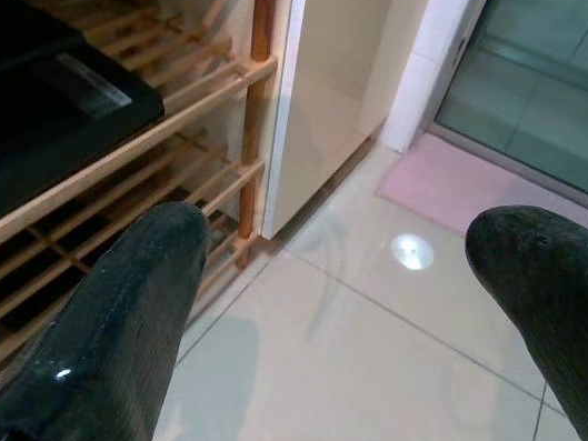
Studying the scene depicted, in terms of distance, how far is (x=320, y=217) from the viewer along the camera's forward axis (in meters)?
1.016

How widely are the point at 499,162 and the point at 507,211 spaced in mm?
1266

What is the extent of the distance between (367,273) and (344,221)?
14.1cm

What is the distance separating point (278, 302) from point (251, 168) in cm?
28.8

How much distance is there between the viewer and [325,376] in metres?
0.793

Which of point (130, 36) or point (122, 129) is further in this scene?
point (130, 36)

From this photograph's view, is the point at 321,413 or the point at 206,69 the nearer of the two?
the point at 206,69

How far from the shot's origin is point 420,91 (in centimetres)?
107.7

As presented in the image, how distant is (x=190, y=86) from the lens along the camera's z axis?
1.708ft

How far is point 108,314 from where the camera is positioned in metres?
0.062

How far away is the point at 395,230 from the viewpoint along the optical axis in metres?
1.024

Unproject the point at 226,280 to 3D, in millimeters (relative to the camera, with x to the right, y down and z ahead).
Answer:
(-130, 115, 879)

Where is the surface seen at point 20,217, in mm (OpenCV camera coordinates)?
(-222, -3, 373)

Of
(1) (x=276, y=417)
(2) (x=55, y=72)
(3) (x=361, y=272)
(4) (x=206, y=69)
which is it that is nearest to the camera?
(2) (x=55, y=72)

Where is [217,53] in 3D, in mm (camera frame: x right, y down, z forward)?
(-102, -222, 595)

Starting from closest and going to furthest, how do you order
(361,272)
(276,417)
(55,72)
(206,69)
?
(55,72) → (206,69) → (276,417) → (361,272)

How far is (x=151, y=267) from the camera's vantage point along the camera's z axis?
0.072 meters

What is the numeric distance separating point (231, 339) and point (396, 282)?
1.159 feet

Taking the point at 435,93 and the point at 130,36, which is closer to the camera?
the point at 130,36

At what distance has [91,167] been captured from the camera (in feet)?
1.360

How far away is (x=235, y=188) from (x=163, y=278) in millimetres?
621

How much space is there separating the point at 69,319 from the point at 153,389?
2.1 centimetres

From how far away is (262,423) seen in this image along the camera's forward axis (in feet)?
2.402
